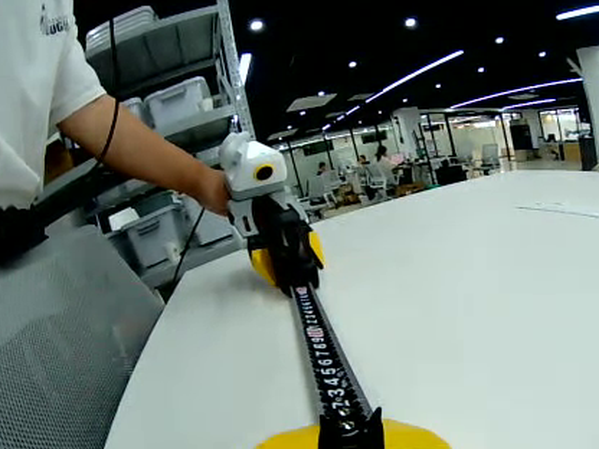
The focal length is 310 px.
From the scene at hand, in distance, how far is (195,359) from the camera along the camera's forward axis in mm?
239

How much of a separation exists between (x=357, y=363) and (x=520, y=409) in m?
0.101

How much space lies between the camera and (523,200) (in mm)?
454

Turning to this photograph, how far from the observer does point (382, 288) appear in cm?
26.6

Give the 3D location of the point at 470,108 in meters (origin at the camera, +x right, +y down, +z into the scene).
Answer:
(3.187, -2.462, 5.058)

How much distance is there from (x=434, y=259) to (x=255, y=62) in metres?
4.343

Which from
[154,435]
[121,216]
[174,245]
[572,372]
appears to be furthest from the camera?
[121,216]

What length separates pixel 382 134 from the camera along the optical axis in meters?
5.707

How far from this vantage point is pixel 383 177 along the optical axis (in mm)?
5288

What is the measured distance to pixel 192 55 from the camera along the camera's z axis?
1.512 meters

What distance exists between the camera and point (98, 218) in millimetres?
2741

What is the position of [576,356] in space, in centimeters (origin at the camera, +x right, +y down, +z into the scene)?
(14.1, 6.2, 9.7)

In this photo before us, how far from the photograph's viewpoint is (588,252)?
7.54 inches

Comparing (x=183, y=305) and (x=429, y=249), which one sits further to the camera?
(x=183, y=305)

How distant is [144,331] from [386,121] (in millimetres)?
6112

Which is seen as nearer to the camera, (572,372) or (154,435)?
(572,372)

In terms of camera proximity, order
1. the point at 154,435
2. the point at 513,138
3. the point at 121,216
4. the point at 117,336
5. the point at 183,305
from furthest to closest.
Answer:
the point at 513,138
the point at 121,216
the point at 183,305
the point at 117,336
the point at 154,435

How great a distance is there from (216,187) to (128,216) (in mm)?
2767

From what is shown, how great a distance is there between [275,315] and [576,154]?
619.5 centimetres

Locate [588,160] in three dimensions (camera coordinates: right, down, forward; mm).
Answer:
(4536, -1376, 3244)

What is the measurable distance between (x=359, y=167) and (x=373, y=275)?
5.535m

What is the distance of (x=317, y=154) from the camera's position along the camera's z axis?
5864 millimetres

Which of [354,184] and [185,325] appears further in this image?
[354,184]
